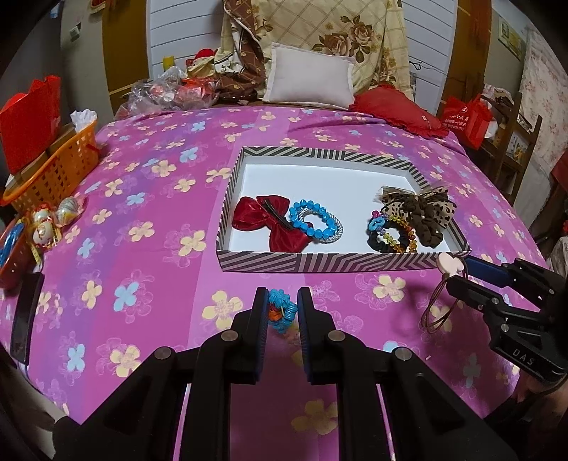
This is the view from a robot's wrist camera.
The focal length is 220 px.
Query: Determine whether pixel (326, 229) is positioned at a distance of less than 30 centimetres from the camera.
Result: Yes
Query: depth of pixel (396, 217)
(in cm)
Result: 27.5 centimetres
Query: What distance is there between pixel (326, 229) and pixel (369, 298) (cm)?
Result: 9.3 centimetres
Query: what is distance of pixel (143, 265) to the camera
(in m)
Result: 0.224 metres
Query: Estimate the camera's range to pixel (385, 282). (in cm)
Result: 22.9 centimetres
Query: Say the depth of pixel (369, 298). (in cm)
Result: 21.6 centimetres
